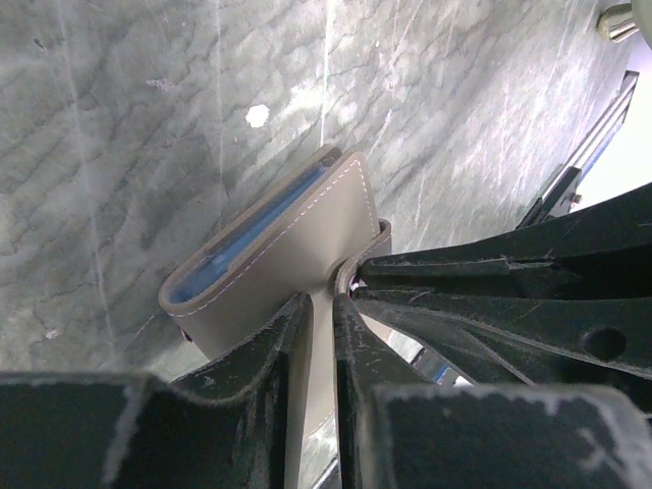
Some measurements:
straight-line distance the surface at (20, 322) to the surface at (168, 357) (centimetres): 4.6
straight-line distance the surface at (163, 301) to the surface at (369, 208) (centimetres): 7.6
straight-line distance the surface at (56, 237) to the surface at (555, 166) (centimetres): 41.7
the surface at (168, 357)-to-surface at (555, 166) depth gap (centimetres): 26.8
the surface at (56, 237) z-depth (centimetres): 9.7
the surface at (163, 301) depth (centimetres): 11.8
